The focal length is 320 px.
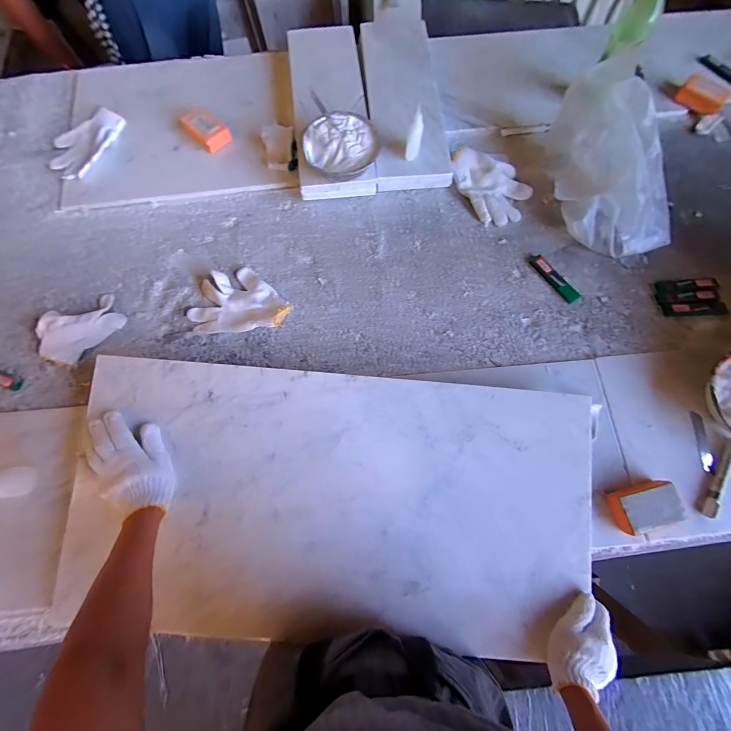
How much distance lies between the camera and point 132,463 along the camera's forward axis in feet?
1.52

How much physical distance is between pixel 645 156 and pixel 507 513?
2.358ft

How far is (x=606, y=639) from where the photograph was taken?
0.45 metres

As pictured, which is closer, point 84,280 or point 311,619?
point 311,619

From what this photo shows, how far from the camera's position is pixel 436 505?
0.50 m

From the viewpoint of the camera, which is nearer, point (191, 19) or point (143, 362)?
point (143, 362)

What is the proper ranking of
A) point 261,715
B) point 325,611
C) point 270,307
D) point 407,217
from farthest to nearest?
point 407,217, point 270,307, point 325,611, point 261,715

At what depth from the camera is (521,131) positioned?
0.74m

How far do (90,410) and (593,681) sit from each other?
0.82 metres

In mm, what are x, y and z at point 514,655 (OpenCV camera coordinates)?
(216, 420, 466)

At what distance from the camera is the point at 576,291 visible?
0.62 m

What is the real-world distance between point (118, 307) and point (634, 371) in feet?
3.17

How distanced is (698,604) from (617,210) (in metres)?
1.33

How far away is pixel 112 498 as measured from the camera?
1.493ft

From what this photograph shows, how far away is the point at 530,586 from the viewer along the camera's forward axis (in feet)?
1.61

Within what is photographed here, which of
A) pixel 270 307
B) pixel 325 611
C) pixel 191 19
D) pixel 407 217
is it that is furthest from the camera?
pixel 191 19

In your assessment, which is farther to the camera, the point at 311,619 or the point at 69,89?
the point at 69,89

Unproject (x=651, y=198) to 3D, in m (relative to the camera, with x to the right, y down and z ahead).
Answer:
(0.557, -0.324, 0.625)

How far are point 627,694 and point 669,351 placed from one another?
0.63 m

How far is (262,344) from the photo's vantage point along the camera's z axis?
60.0 centimetres

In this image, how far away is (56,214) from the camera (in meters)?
0.67

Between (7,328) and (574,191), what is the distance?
112.9 cm

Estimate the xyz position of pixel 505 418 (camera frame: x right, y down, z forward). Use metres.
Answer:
(0.224, 0.085, 0.516)
